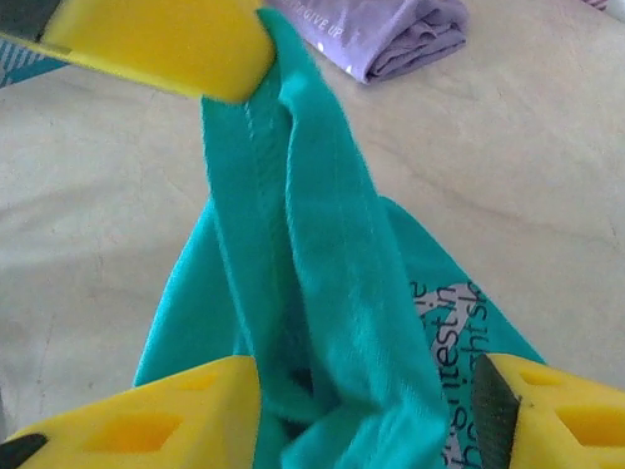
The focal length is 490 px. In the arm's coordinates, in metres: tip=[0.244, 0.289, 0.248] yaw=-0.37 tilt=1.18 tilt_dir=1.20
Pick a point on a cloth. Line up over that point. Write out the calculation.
Cloth: at (288, 276)
Spot straight below the gripper: (368, 402)
Error right in the picture ≈ -0.017 m
Error up in the picture ≈ 0.025 m
Picture right, in the arm's axes = (cos(yaw), sin(yaw)) = (cos(-0.37), sin(-0.37)) = (0.932, -0.362)
Picture up, in the arm's axes = (-sin(yaw), cos(yaw)) = (0.362, 0.932)
Move = error right * picture right + error up * picture up = -0.017 * (0.932, -0.362) + 0.025 * (0.362, 0.932) = (-0.007, 0.029) m
Target = tip + move = (0.244, 0.289) + (-0.007, 0.029) = (0.237, 0.318) m
Distance to move = sqrt((-0.007)^2 + 0.029^2) = 0.030 m
Already lined up (within 0.02 m)? 0.030 >= 0.02, so no
